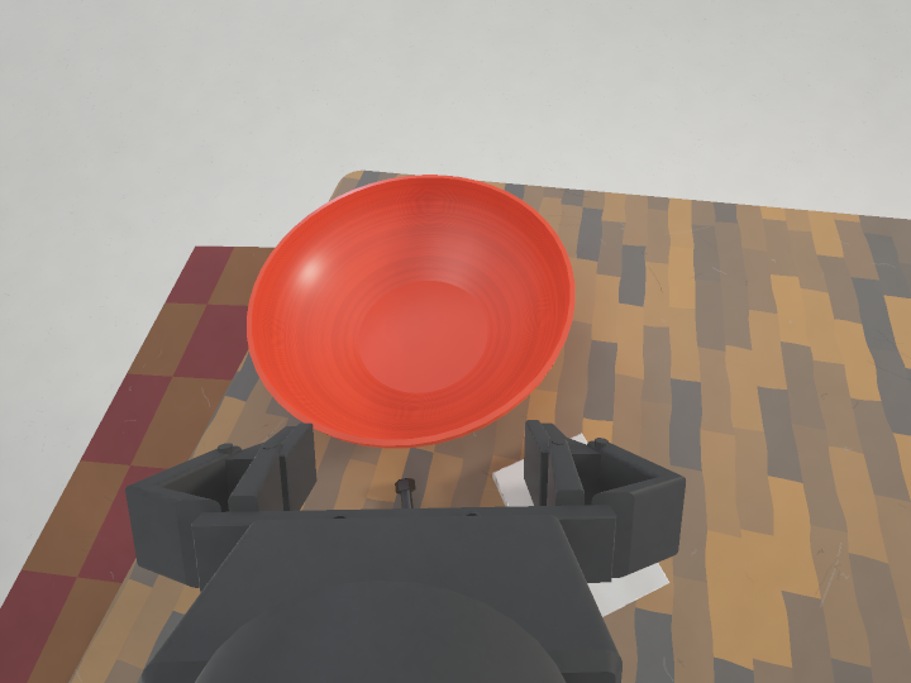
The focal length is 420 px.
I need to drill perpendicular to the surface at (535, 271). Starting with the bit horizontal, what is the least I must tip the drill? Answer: 38 deg
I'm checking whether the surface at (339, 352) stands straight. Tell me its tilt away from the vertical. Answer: 57 deg
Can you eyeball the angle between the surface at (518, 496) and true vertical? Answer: 90 deg
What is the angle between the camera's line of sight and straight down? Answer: 30 deg
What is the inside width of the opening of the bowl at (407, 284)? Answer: 0.174 meters
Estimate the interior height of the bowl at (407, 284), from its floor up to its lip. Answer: 0.052 meters
